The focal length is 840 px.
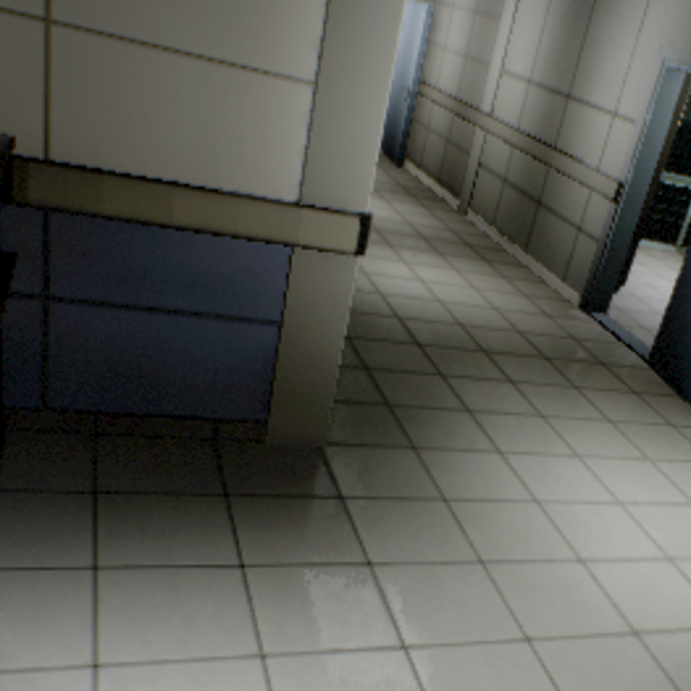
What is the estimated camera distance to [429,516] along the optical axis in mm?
3742

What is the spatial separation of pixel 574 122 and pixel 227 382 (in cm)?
536

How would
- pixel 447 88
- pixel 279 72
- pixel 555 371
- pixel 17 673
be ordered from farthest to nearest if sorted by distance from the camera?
pixel 447 88 → pixel 555 371 → pixel 279 72 → pixel 17 673

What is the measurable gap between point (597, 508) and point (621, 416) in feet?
4.58

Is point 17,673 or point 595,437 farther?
point 595,437

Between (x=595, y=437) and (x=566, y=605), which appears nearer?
(x=566, y=605)

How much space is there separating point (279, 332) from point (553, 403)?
2154 millimetres

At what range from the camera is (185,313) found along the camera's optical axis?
383 centimetres

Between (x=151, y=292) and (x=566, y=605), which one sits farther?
(x=151, y=292)

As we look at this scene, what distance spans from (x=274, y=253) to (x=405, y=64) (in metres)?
9.31

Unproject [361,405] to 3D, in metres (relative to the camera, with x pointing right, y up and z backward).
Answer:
(0.11, -0.35, -4.73)

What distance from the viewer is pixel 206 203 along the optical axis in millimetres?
3620

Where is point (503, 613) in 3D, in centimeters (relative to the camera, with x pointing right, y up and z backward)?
(62, -106, -314)

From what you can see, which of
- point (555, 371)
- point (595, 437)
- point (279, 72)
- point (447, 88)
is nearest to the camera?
point (279, 72)

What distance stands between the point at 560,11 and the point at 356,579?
7.03m

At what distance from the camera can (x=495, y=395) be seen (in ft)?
17.2

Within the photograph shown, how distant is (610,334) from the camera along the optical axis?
7.00m

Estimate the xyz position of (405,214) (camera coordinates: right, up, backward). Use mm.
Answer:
(733, 1389, -9662)

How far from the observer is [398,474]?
4.06 metres

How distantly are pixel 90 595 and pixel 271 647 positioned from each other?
635 millimetres

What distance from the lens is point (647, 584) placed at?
3488 mm

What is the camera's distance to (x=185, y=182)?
11.9 feet

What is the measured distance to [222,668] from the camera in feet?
8.73
